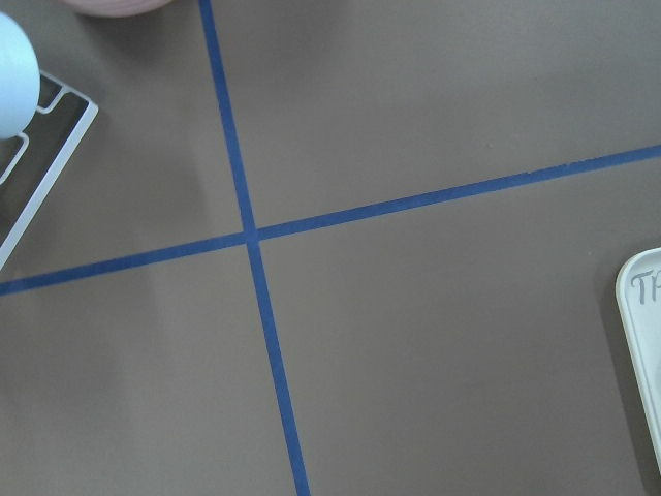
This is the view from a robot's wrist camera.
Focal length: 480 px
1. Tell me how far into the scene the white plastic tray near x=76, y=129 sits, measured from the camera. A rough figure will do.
The white plastic tray near x=76, y=129 has a depth from the camera of 382 mm.
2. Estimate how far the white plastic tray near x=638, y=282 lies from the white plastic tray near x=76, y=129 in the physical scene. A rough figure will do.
The vector from the white plastic tray near x=76, y=129 to the white plastic tray near x=638, y=282 has a length of 473 mm.
